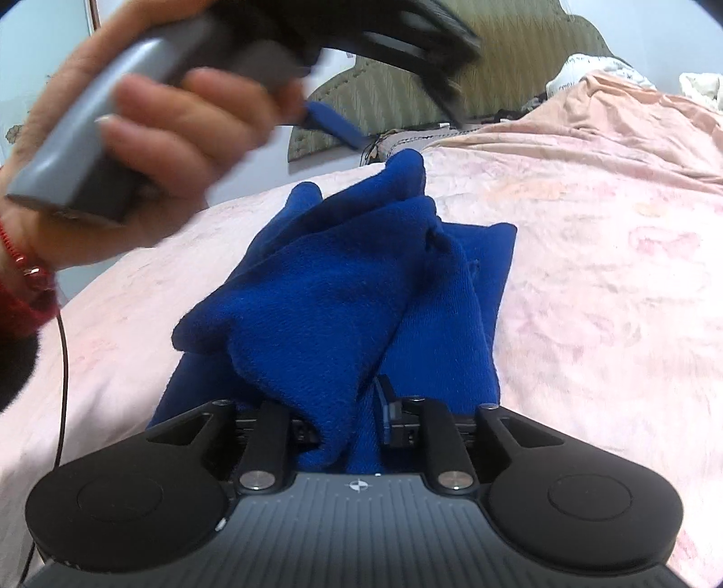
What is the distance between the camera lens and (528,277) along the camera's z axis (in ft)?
0.700

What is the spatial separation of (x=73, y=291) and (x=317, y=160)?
1136 millimetres

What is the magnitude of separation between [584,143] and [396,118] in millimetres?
1076

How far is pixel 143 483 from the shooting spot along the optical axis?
4.8cm

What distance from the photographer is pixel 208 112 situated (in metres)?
0.097

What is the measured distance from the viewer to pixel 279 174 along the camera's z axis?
1.420m

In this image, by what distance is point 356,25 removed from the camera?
0.111m

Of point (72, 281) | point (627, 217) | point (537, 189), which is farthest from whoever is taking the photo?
point (72, 281)

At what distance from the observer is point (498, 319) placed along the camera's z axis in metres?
0.189

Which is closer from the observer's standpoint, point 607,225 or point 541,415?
point 541,415

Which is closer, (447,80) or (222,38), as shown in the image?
(222,38)

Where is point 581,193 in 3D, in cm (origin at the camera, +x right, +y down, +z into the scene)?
(24.2, -12.0, 29.4)

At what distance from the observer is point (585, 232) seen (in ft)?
0.773

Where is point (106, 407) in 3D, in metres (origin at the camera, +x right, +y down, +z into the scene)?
(-0.223, 0.092, 0.225)

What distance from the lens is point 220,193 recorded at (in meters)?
1.428

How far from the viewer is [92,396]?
24.3 centimetres

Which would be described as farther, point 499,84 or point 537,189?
point 499,84

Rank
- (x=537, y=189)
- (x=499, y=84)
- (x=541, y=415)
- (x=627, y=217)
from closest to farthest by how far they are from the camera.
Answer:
(x=541, y=415) → (x=627, y=217) → (x=537, y=189) → (x=499, y=84)

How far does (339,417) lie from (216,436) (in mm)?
38

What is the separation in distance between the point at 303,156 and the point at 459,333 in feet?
4.639

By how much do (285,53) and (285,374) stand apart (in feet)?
0.443

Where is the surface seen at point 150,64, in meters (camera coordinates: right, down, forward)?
(-0.078, -0.090, 0.084)

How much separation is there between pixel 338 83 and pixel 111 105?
4.617 feet
